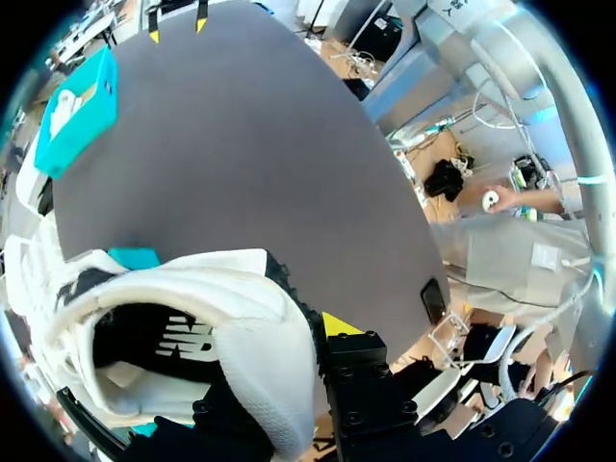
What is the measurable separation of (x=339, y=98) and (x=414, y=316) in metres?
0.659

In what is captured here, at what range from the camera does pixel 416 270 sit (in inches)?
19.83

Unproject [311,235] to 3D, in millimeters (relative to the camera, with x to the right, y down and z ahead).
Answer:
(11, -1, 428)

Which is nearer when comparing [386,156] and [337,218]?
[337,218]

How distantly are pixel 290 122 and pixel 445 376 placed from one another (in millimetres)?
1245

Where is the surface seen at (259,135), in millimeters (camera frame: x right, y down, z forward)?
(-105, -227, 411)

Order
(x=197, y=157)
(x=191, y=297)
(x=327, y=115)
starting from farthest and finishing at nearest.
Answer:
1. (x=327, y=115)
2. (x=197, y=157)
3. (x=191, y=297)

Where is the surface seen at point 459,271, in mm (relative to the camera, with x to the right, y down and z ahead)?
(614, 144, 637)

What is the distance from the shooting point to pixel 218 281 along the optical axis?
0.082 m

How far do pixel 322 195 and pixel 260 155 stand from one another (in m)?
0.164

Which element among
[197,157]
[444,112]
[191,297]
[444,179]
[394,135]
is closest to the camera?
[191,297]

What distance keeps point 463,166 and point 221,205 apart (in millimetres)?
2228

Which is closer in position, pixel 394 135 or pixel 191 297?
pixel 191 297

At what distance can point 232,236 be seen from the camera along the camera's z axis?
0.385 meters

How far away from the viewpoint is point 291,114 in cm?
43.5

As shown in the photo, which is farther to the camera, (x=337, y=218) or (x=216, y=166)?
(x=337, y=218)

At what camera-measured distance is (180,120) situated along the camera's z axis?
1.182 feet

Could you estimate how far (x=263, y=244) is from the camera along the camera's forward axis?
40.1cm

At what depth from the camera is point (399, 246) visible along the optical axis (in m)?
0.491

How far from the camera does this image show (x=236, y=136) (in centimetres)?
39.7

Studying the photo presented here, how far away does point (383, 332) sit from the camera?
466 millimetres

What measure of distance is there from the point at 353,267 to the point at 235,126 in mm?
423

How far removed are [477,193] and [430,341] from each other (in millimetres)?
1473
